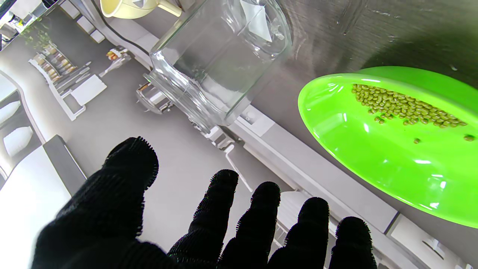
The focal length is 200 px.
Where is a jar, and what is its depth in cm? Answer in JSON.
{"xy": [220, 63], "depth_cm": 20.6}
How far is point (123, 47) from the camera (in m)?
0.719
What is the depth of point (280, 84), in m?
0.332
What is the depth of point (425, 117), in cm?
16.8
